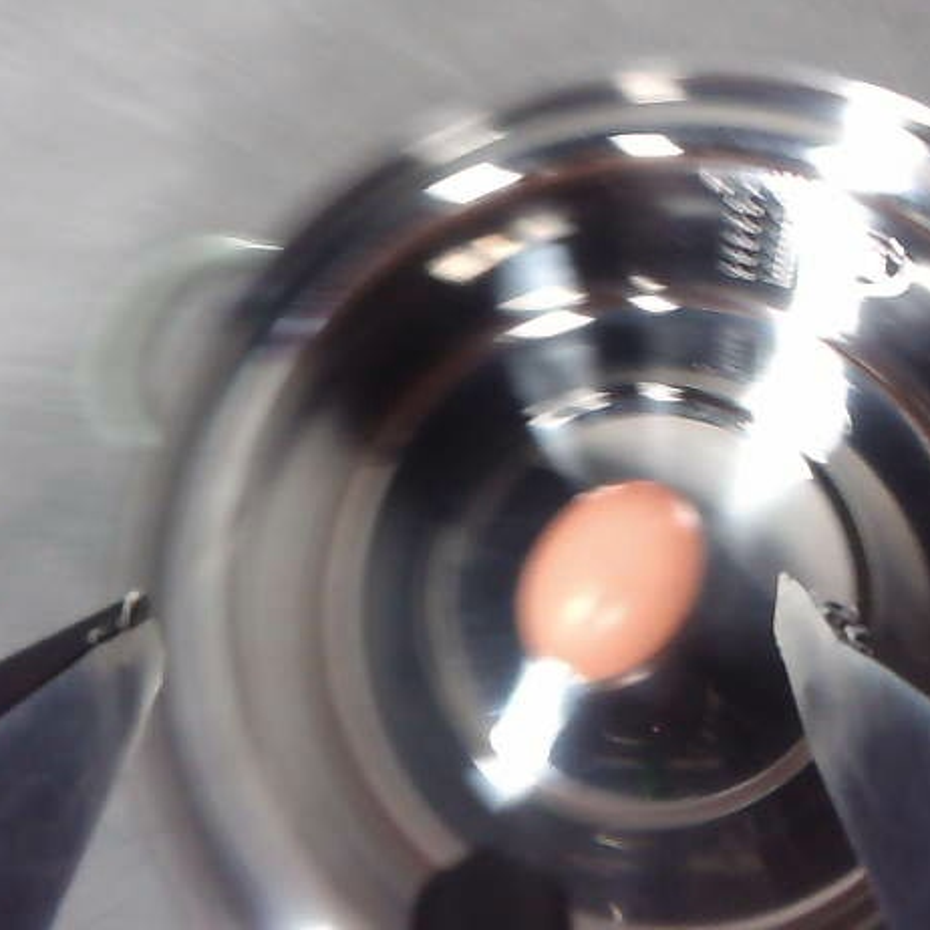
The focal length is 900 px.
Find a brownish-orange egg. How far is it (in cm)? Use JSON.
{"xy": [610, 578], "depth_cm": 23.5}
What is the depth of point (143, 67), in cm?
45.6
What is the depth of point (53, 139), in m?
0.450
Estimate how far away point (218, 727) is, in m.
0.208
